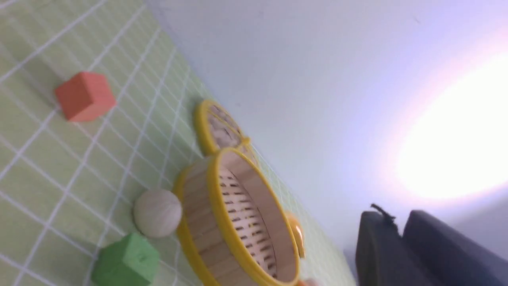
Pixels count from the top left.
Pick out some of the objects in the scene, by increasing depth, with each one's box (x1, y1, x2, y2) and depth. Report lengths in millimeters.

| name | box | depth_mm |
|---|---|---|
| green block | [92, 233, 159, 286] | 285 |
| orange object | [55, 72, 116, 122] | 334 |
| white ball | [133, 189, 182, 238] | 358 |
| bamboo steamer basket | [174, 147, 299, 286] | 397 |
| bamboo steamer basket | [194, 100, 257, 164] | 630 |
| orange object | [286, 212, 306, 259] | 756 |

